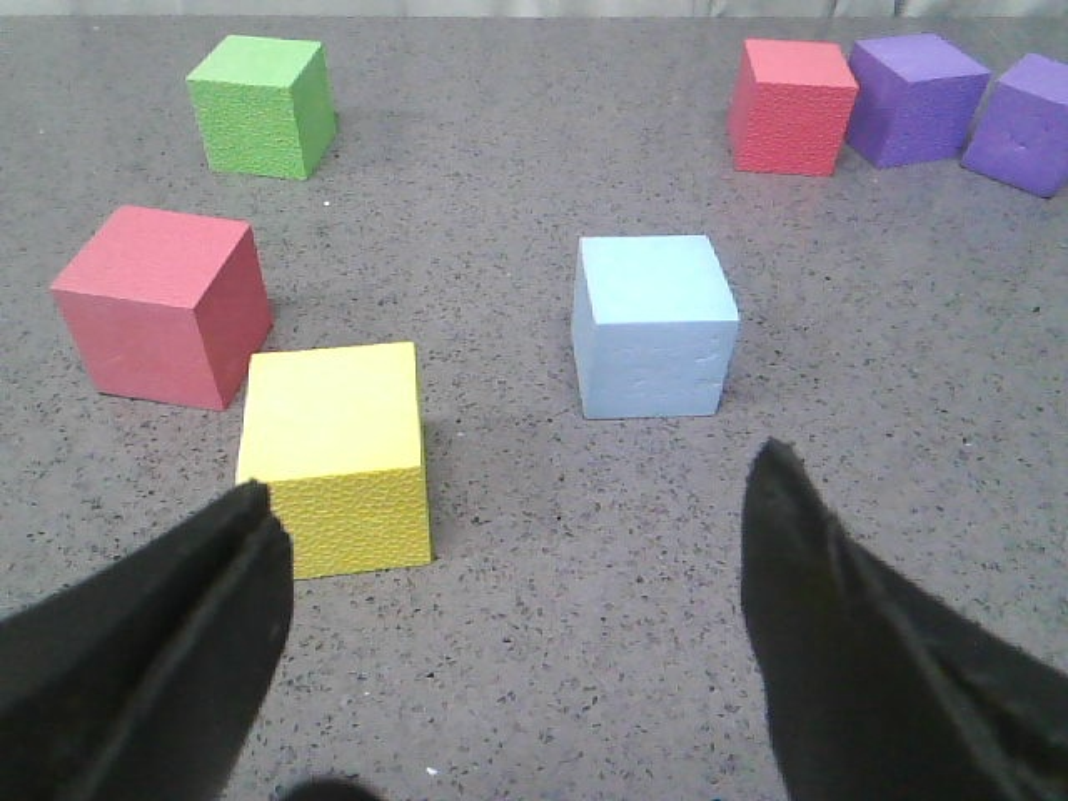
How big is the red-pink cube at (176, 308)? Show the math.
Actual span ≈ 9.3 cm
Opposite edges: (53, 291), (271, 321)
Span in the image = √((271 - 53)² + (321 - 291)²) = 220 px
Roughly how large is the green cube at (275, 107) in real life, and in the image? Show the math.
Actual span ≈ 8.6 cm
Opposite edges: (192, 101), (333, 112)
Span in the image = √((333 - 192)² + (112 - 101)²) = 141 px
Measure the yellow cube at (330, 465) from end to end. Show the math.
Actual span ≈ 8.3 cm
Opposite edges: (321, 350), (339, 573)
Span in the image = √((339 - 321)² + (573 - 350)²) = 224 px
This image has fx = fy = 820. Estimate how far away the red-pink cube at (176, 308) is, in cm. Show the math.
Distance = focal length · actual span / span in the image = 820 · 9.3 / 220 = 34.7 cm
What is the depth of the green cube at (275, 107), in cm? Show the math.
Distance = focal length · actual span / span in the image = 820 · 8.6 / 141 = 50.0 cm
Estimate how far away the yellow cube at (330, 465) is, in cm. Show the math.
Distance = focal length · actual span / span in the image = 820 · 8.3 / 224 = 30.4 cm
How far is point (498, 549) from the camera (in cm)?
31.9
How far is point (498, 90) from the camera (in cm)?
60.1
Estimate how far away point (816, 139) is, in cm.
50.8
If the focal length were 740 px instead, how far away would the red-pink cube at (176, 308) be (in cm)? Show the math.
Distance = focal length · actual span / span in the image = 740 · 9.3 / 220 = 31.3 cm
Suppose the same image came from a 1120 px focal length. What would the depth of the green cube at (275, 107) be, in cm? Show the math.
Distance = focal length · actual span / span in the image = 1120 · 8.6 / 141 = 68.3 cm
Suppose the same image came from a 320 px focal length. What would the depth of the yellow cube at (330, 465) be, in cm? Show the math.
Distance = focal length · actual span / span in the image = 320 · 8.3 / 224 = 11.9 cm
